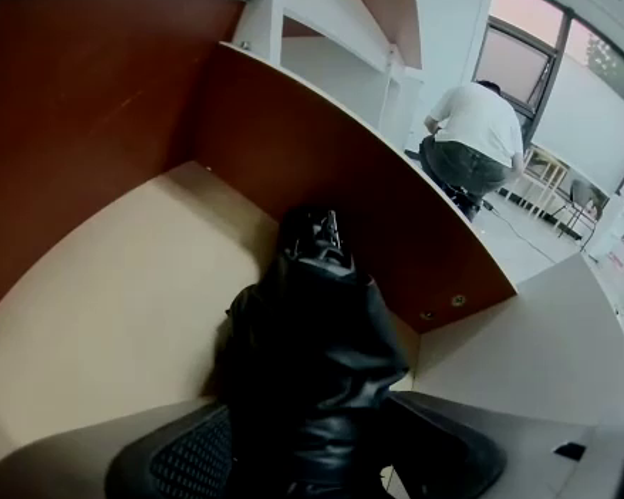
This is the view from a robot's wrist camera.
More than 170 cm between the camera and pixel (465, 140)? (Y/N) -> N
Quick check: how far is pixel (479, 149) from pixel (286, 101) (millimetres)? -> ~1235 mm
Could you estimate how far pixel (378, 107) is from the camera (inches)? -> ~20.8 in
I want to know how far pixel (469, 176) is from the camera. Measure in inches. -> ~40.8 in
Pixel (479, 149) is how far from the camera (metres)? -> ~0.906 m
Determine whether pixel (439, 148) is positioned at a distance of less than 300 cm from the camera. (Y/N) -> Y
